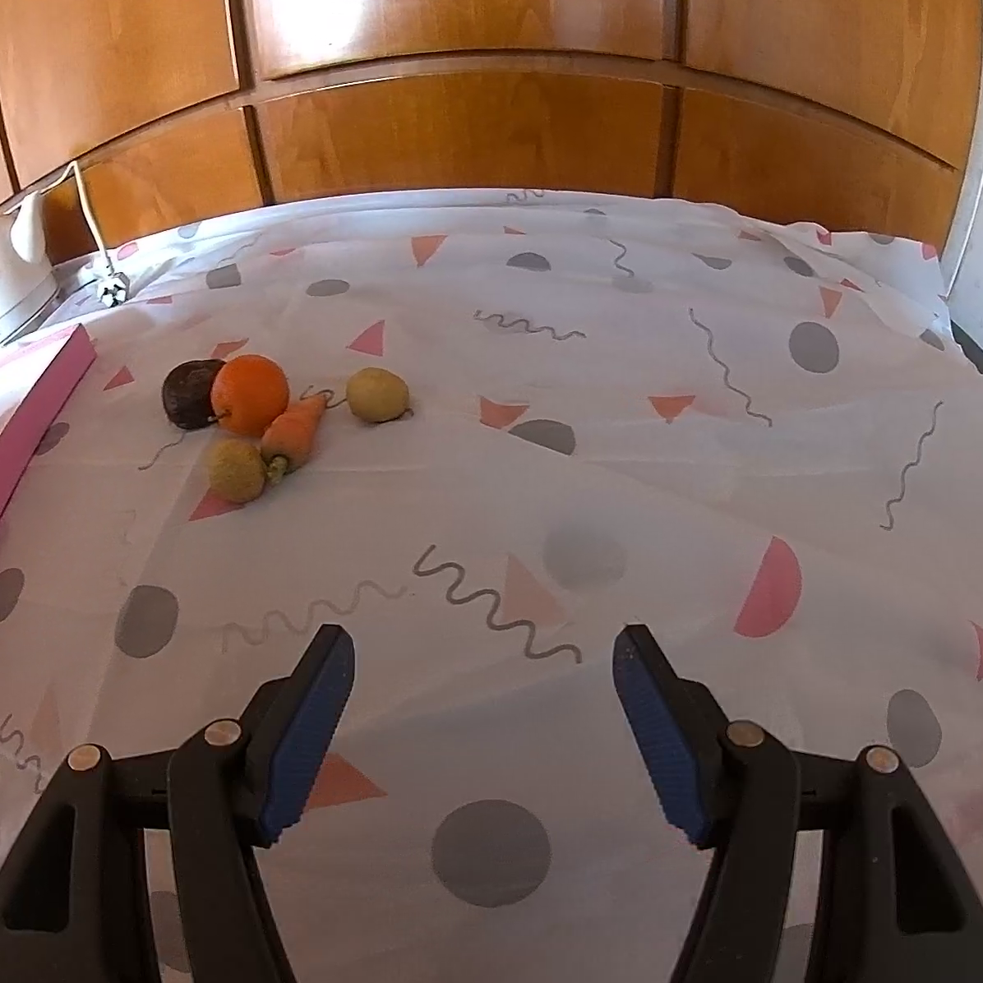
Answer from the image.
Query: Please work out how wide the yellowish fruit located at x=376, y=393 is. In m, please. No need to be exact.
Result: 0.03m
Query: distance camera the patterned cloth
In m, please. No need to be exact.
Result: 0.21m
